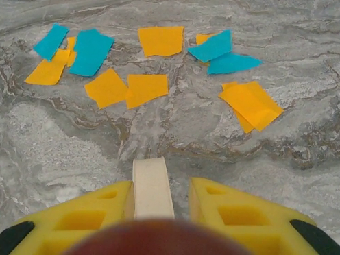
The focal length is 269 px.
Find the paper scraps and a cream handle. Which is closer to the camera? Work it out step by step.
Paper scraps: at (144, 87), depth ≈ 33.7 cm
Cream handle: at (152, 181), depth ≈ 10.7 cm
Compare the depths: 10.7 < 33.7
Closer to the camera: cream handle
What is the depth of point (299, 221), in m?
0.06
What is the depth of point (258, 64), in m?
0.33
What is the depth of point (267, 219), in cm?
6.4
